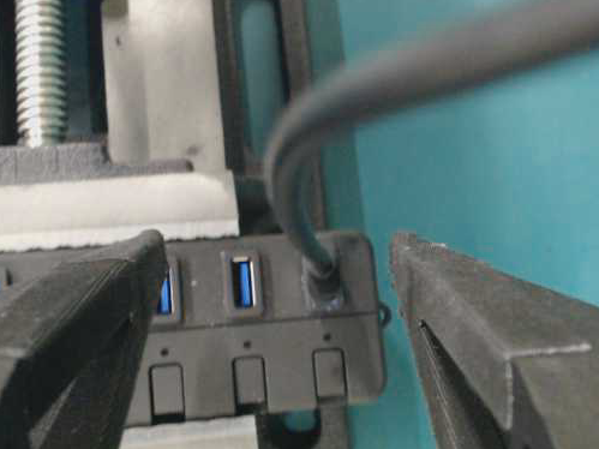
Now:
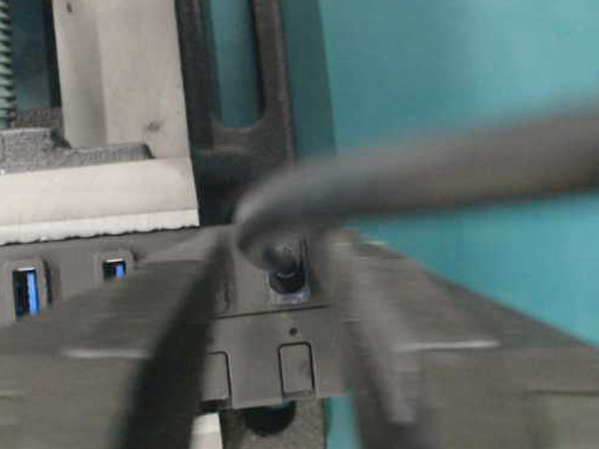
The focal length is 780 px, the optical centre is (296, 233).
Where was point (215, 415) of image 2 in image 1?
[252, 418]
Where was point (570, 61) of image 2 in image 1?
[579, 106]
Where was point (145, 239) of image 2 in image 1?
[187, 247]
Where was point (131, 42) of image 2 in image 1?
[174, 73]
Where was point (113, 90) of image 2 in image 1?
[156, 116]
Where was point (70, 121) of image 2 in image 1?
[115, 145]
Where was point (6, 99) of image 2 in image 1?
[60, 118]
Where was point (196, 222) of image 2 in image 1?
[236, 232]
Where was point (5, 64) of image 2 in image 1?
[60, 86]
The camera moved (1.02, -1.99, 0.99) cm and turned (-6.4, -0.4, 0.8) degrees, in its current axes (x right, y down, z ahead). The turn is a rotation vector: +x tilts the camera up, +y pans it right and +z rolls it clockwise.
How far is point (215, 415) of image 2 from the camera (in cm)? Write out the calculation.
Match in image 1: (252, 418)
Lens distortion: small
With the camera's turn undone = (252, 418) rotated by (6.4, 0.4, -0.8) degrees = (260, 328)
Parallax in y = 328 − 415 = -87 px
Pixels from centre = 328 − 233 = 95 px
Depth = (focal length × move down − pixels from centre × move ahead) / parallax = (780 × (-1.99) − 95 × 0.99) / (-87) = (-1552.2 − 94.05) / (-87) = -1646.25 / (-87) = 18.9 cm
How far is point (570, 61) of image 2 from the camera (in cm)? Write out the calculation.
Match in image 1: (579, 106)
Lens distortion: small
With the camera's turn undone = (579, 106) rotated by (6.4, 0.4, -0.8) degrees = (590, 10)
Parallax in y = 10 − 61 = -51 px
Pixels from centre = 10 − 233 = -223 px
Depth = (focal length × move down − pixels from centre × move ahead) / parallax = (780 × (-1.99) − (-223) × 0.99) / (-51) = (-1552.2 − (-220.77)) / (-51) = -1331.43 / (-51) = 26.1 cm
